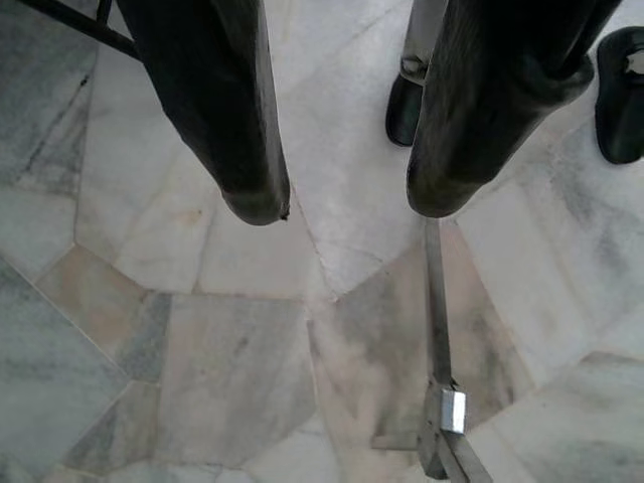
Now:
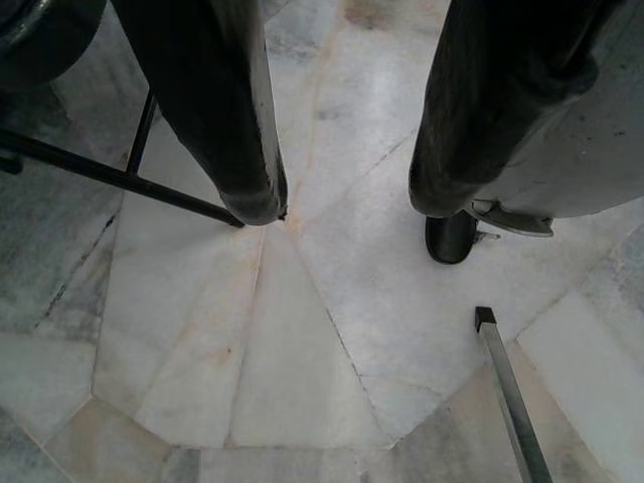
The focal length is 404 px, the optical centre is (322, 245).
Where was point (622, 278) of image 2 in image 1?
[555, 171]
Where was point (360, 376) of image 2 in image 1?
[314, 241]
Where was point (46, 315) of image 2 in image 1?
[27, 169]
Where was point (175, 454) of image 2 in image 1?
[150, 296]
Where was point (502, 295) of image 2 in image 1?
hidden
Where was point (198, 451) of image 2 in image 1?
[170, 295]
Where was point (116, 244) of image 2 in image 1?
[91, 104]
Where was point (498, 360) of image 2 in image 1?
[430, 228]
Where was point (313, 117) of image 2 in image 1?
out of view
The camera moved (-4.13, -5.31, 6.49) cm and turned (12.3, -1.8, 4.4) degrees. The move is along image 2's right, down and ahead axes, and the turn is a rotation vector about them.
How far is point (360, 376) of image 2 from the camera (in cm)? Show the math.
Same point in image 1: (314, 241)
Lens distortion: small
Without the rotation = (314, 241) rotated by (-12.3, 1.8, -4.4) degrees = (330, 329)
Parallax in y = 329 - 376 = -47 px
Pixels from centre = 329 - 245 = 84 px
Depth = (focal length * move down - pixels from centre * move ahead) / parallax = (404 * (-5.31) - 84 * 6.49) / (-47) = (-2145.24 - 545.16) / (-47) = -2690.4 / (-47) = 57.2 cm
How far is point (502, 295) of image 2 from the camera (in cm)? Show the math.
Same point in image 1: hidden, so can't triangulate
Depth ≈ 55.8 cm
